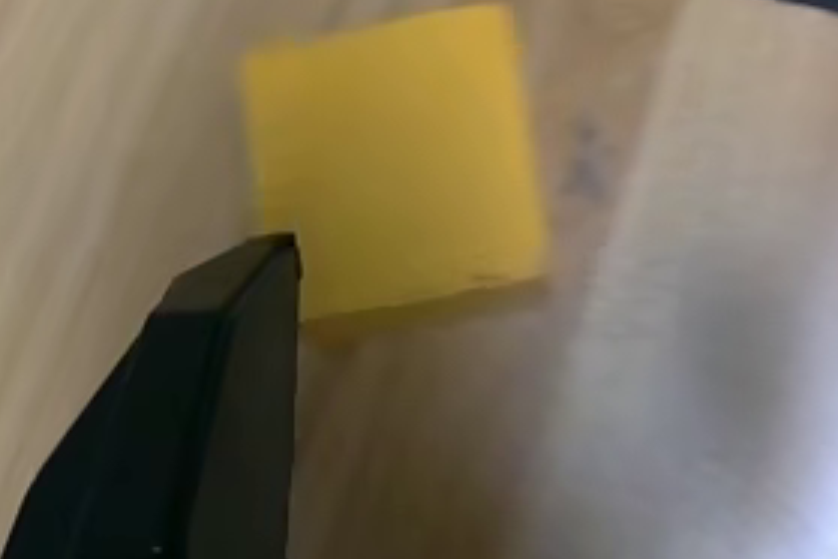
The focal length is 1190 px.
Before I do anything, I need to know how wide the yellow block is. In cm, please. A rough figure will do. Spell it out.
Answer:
four centimetres
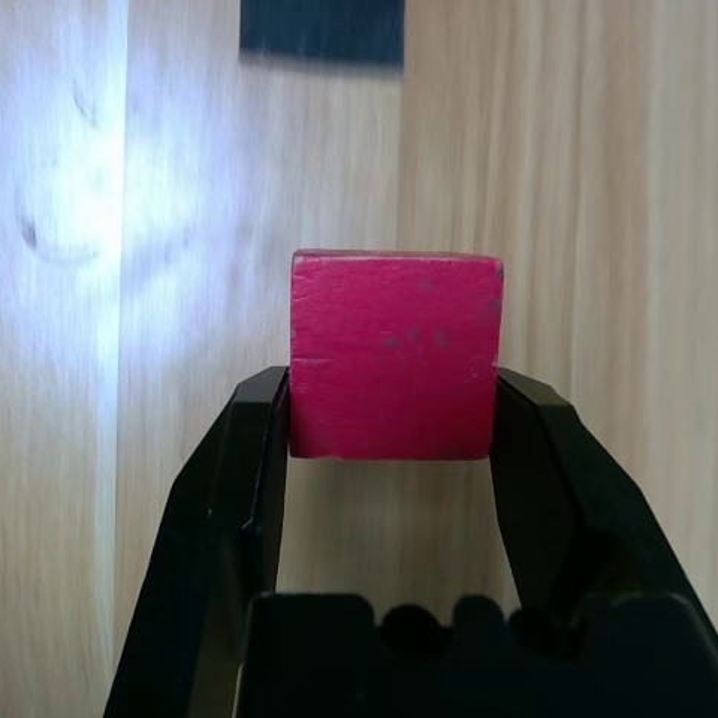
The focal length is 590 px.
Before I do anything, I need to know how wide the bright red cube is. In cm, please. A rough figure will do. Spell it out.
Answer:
four centimetres
